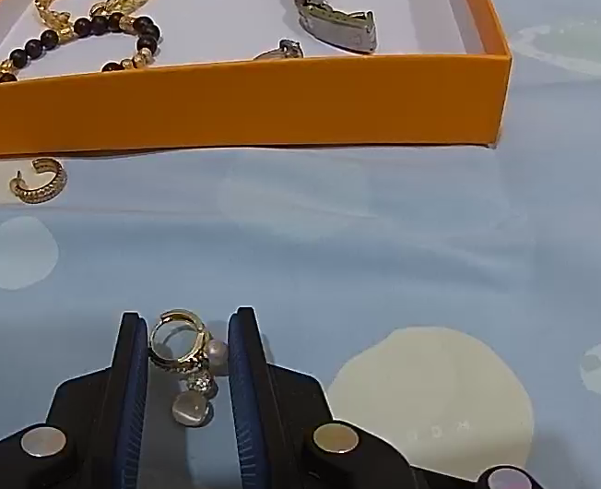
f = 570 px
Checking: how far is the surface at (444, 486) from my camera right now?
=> 81 millimetres
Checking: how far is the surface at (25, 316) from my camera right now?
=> 144 millimetres
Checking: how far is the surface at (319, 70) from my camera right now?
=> 145 millimetres
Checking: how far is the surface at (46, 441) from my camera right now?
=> 74 millimetres
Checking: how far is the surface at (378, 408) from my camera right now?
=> 122 millimetres
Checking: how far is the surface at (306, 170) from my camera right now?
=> 163 millimetres
